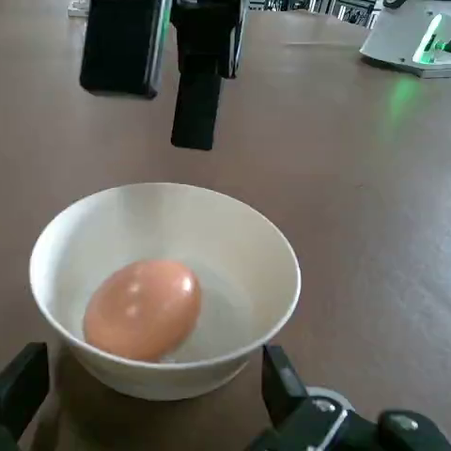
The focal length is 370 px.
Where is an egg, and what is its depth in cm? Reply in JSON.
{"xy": [144, 309], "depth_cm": 16.2}
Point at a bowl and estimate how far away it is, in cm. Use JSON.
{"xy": [236, 272], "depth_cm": 20.3}
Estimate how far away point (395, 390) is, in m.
0.172
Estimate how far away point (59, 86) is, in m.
0.482
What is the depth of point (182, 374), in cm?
13.0
